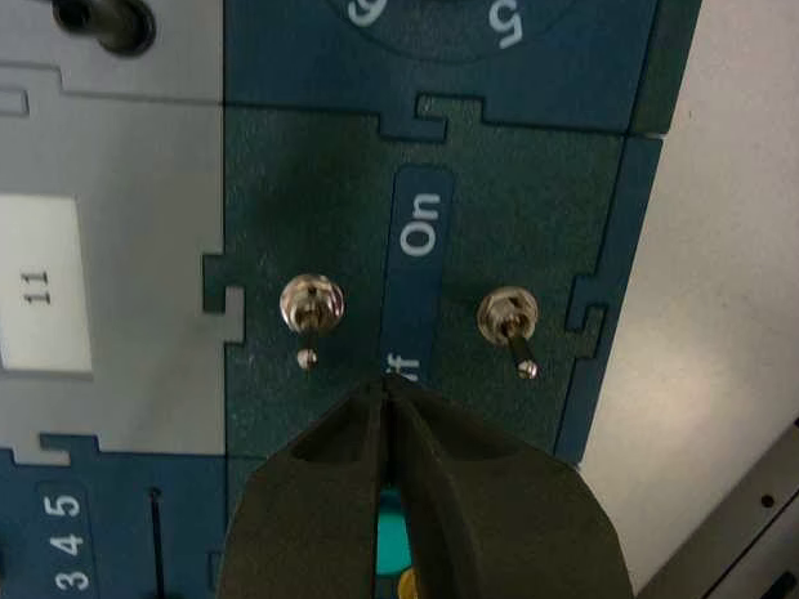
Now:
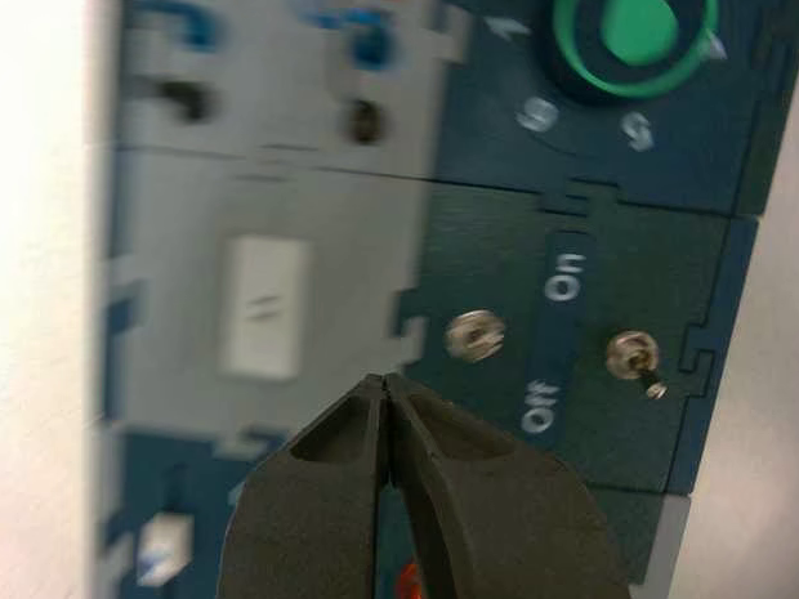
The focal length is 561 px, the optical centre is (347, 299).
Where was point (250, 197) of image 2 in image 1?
out of view
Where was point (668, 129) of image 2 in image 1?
[545, 16]
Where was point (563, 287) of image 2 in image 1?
[418, 238]
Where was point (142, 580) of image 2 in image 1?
out of view
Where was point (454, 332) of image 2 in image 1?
[287, 303]
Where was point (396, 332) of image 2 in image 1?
[208, 308]
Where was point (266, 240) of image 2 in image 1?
[14, 198]
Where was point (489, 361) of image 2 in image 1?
[332, 334]
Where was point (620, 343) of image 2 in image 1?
[492, 304]
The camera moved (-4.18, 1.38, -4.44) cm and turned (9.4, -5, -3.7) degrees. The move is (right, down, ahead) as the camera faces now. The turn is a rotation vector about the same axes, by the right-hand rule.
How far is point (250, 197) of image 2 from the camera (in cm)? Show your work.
Same point in image 1: out of view, so can't triangulate
Depth ≈ 19.0 cm
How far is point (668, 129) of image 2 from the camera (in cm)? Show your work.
Same point in image 1: (545, 16)
Lens distortion: small
Corrected for the turn = (545, 16) rotated by (-9.4, 5, 3.7) degrees = (602, 130)
Shift in x = 602 − 668 = -66 px
Pixels from centre = 602 − 347 = 255 px
Depth = (focal length × move right − pixels from centre × move ahead) ÷ shift = (561 × (-4.18) − 255 × (-4.44)) ÷ (-66) = (-2344.98 − (-1132.2)) ÷ (-66) = -1212.78 ÷ (-66) = 18.4 cm
